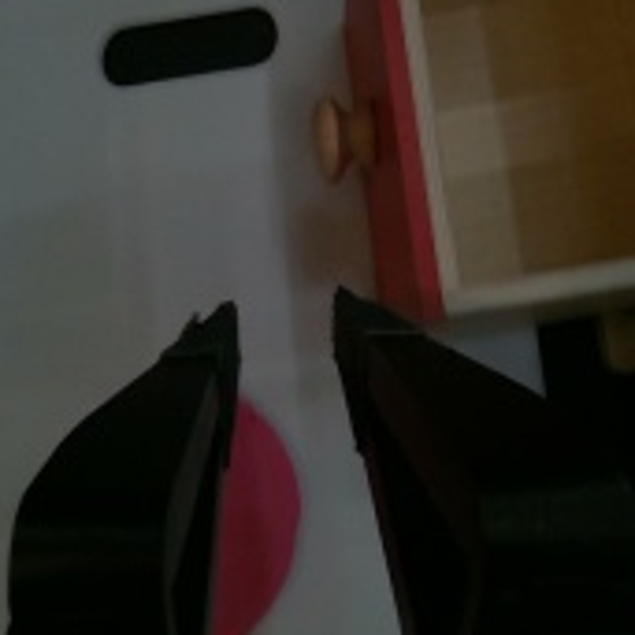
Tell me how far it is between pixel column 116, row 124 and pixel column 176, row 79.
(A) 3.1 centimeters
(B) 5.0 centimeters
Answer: (A) 3.1 centimeters
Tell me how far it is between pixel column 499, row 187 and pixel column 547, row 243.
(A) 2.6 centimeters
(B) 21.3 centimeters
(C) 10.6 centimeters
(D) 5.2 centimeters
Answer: (A) 2.6 centimeters
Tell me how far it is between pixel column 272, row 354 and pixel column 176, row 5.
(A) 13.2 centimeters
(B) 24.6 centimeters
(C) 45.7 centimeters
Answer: (A) 13.2 centimeters
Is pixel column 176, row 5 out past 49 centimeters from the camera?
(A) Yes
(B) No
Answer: (B) No
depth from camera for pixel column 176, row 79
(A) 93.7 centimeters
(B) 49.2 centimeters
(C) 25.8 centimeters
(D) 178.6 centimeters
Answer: (C) 25.8 centimeters
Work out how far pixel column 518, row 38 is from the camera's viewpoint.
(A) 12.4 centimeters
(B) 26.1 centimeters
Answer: (B) 26.1 centimeters
